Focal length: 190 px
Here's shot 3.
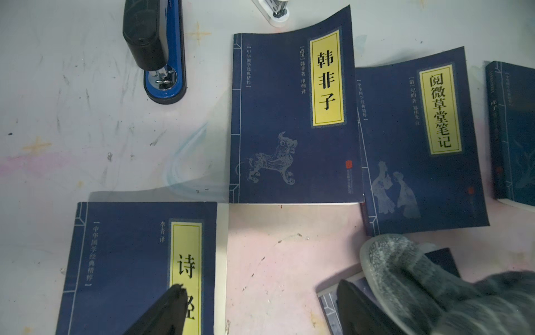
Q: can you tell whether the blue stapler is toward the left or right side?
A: left
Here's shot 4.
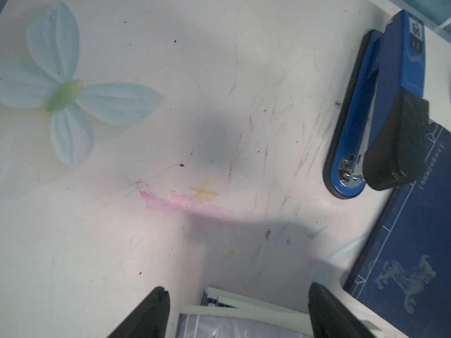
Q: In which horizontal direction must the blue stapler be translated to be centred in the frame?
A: left
